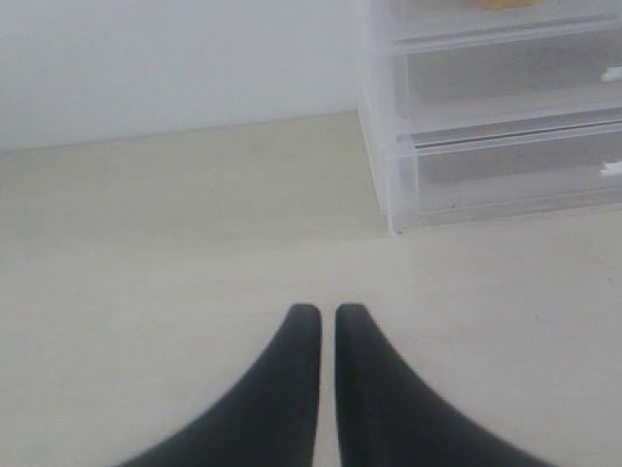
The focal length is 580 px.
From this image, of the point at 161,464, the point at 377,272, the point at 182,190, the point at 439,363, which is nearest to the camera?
the point at 161,464

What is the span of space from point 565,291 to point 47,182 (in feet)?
1.736

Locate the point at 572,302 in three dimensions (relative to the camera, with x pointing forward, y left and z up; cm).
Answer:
(38.9, -17.7, -4.6)

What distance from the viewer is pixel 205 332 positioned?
1.354 ft

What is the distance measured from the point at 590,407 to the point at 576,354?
0.039 meters

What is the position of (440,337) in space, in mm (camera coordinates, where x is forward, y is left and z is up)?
(378, -85, -68)

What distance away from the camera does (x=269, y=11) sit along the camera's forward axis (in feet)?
1.972

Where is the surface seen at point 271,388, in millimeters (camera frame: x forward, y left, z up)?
(82, 5, -22)

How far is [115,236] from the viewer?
1.749 feet

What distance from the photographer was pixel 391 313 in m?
0.403

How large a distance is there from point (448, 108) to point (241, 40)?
288mm

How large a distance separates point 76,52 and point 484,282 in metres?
0.489

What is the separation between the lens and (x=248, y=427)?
0.070 metres

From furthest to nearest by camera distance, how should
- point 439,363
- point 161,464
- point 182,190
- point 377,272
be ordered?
point 182,190, point 377,272, point 439,363, point 161,464

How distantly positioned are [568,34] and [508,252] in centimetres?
16.2

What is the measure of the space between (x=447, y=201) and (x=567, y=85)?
0.123 metres

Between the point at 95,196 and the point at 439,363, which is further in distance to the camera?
the point at 95,196

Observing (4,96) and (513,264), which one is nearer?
(513,264)

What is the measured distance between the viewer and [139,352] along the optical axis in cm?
40.5

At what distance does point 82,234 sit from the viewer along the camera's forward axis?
544mm

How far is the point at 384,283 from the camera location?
1.408 ft

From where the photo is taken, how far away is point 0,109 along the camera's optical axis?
675 mm

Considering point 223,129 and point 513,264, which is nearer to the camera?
point 513,264
